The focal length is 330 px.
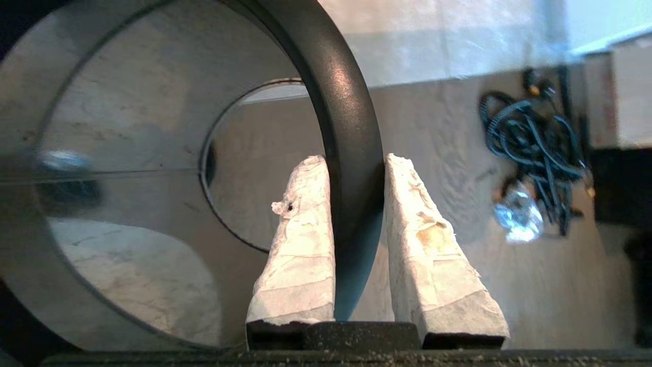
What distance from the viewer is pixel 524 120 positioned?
1033 mm

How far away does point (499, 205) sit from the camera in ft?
3.413

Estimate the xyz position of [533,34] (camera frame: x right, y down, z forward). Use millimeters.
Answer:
(684, -496, 1075)

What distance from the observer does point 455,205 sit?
1.009 m

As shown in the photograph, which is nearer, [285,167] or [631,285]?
[285,167]

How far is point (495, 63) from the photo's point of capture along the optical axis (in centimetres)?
104.1

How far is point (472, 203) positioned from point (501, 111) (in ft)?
0.978

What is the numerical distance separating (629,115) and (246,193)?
1164 millimetres

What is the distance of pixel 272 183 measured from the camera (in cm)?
82.5

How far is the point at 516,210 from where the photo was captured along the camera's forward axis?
1026mm

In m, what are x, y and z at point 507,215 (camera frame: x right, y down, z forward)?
(0.573, 0.099, 1.039)

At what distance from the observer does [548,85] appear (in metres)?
1.084

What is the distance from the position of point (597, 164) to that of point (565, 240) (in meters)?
0.288

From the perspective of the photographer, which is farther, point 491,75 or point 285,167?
point 491,75

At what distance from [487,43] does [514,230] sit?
0.606 metres

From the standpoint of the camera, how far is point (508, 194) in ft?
3.385

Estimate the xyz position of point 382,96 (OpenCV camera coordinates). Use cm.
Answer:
(15.5, -24.7, 91.6)

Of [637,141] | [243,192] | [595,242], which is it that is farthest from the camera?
[595,242]

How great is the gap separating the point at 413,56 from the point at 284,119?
42.5 centimetres

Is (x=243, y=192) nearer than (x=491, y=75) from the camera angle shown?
Yes

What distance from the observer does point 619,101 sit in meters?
1.006

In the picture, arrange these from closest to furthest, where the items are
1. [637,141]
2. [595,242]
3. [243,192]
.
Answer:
[243,192]
[637,141]
[595,242]

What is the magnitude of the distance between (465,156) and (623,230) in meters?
0.808
